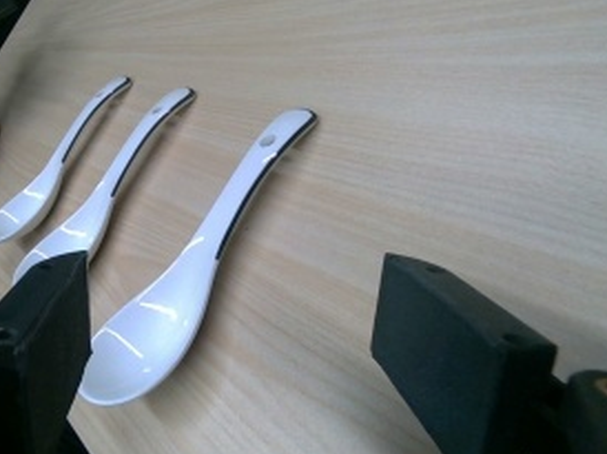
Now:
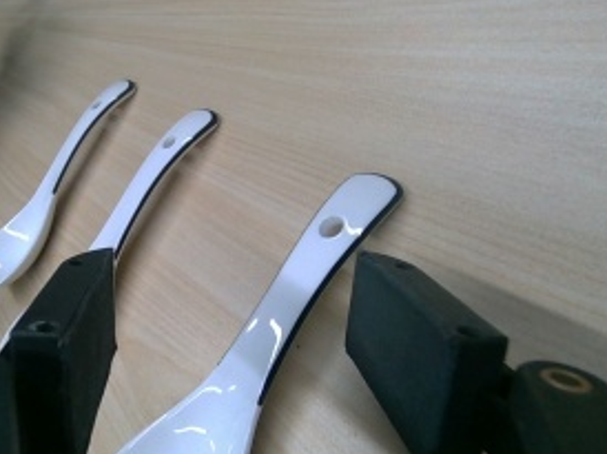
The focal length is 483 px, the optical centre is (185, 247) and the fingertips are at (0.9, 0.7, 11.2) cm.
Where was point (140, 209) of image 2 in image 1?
[131, 162]
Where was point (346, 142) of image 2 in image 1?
[283, 94]
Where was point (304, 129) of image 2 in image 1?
[255, 91]
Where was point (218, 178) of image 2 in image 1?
[193, 133]
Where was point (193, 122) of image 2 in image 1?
[175, 96]
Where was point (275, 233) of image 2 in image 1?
[232, 161]
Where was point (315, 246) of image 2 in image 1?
[255, 156]
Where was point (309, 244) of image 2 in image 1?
[251, 155]
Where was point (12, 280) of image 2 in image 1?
[21, 235]
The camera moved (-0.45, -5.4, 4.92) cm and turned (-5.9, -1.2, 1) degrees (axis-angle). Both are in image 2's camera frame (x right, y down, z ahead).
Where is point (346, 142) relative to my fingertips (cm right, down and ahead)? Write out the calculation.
Match in image 1: (283, 94)
Lens distortion: small
With the camera's turn undone = (283, 94) rotated by (5.9, 1.2, -1) degrees = (294, 34)
Disparity in y = 34 − 142 = -108 px
Pixels from centre = 34 − 247 = -213 px
Depth = (focal length × move down − pixels from centre × move ahead) / disparity = (483 × (-5.4) − (-213) × 4.92) / (-108) = (-2608.2 − (-1047.96)) / (-108) = -1560.24 / (-108) = 14.4 cm
Right of the camera = (x − centre x) × depth / focal length = (346 − 185) × 14.4 / 483 = 4.8 cm
Down from the camera = (y − centre y) × depth / focal length = (142 − 247) × 14.4 / 483 = -3.1 cm
From the fingertips = (right, down, depth) − fingertips = (4.8, -3.1, 14.4) − (0.9, 0.7, 11.2) = (3.9, -3.8, 3.2) cm
Between the fingers? no
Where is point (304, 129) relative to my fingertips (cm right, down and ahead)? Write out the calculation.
Match in image 1: (255, 91)
Lens distortion: small
With the camera's turn undone = (255, 91) rotated by (5.9, 1.2, -1) degrees = (265, 32)
Disparity in y = 32 − 129 = -97 px
Pixels from centre = 32 − 247 = -215 px
Depth = (focal length × move down − pixels from centre × move ahead) / disparity = (483 × (-5.4) − (-215) × 4.92) / (-97) = (-2608.2 − (-1057.8)) / (-97) = -1550.4 / (-97) = 16.0 cm
Right of the camera = (x − centre x) × depth / focal length = (304 − 185) × 16.0 / 483 = 3.9 cm
Down from the camera = (y − centre y) × depth / focal length = (129 − 247) × 16.0 / 483 = -3.9 cm
From the fingertips = (right, down, depth) − fingertips = (3.9, -3.9, 16.0) − (0.9, 0.7, 11.2) = (3.0, -4.6, 4.8) cm
Between the fingers? no
